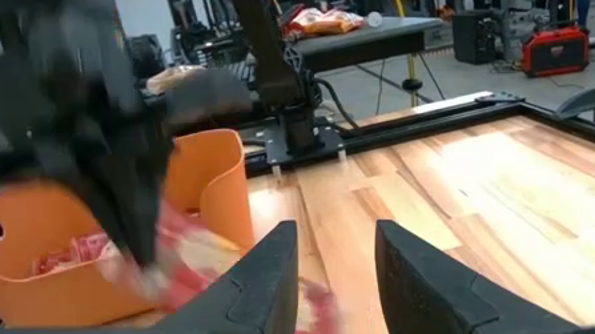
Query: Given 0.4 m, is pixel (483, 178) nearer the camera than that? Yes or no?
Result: no
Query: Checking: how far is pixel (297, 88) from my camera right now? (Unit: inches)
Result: That's 25.1 in.
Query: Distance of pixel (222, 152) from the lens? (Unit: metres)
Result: Approximately 0.509 m.
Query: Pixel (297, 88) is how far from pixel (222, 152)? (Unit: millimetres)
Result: Looks like 185 mm.
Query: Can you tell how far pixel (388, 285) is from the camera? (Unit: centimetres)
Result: Close to 9.3 cm.
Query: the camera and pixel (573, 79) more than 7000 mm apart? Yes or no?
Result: no
